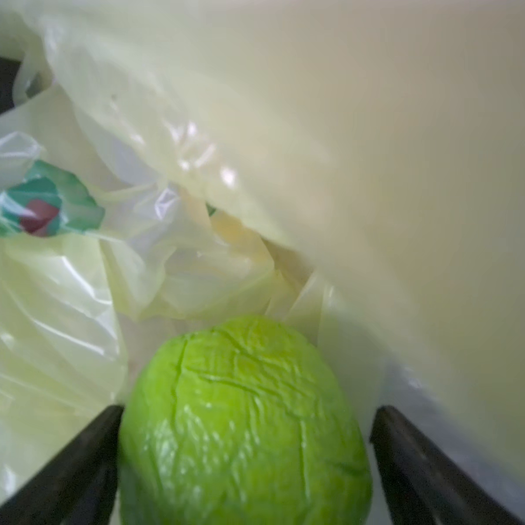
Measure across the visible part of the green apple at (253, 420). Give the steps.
Physical size ≈ 6.4 cm
Edges: (122, 420), (356, 420)
Size in the image = 356 − 122 = 234 px
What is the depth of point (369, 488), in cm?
7.8
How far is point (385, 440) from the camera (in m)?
0.09
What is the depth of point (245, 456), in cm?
7.0
